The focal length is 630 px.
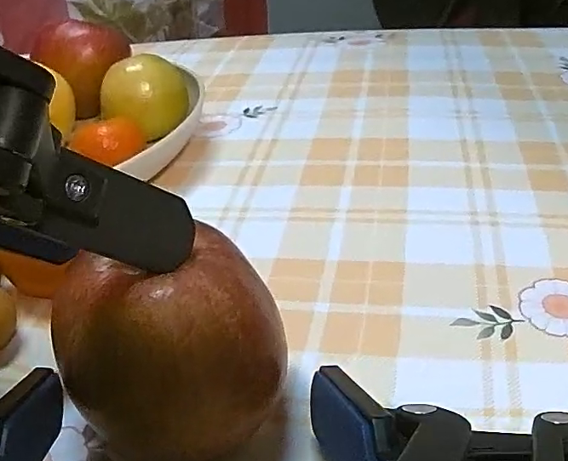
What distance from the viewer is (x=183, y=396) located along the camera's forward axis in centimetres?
12.2

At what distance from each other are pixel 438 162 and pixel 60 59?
0.21 meters

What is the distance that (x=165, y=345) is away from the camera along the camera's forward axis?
12.0cm

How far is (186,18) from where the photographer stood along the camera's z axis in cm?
101.9

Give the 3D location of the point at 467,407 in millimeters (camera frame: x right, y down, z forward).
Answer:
(54, 50, 173)

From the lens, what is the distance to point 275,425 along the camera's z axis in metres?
0.17

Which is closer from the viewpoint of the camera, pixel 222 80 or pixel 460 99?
pixel 460 99

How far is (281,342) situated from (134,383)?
35 mm

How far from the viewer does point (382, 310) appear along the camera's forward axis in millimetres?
211

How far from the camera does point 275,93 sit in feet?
1.27

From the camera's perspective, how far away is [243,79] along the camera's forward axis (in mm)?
413

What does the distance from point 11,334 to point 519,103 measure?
0.29 metres

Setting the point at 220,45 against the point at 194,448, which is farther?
the point at 220,45

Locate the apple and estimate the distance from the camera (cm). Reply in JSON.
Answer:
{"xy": [169, 359], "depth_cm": 12.0}

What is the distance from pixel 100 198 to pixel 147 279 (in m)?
0.02

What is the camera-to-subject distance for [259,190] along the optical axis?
28.7 centimetres

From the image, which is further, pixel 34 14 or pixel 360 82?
pixel 34 14

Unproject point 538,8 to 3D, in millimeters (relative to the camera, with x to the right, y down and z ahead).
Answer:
(517, -432, 1136)
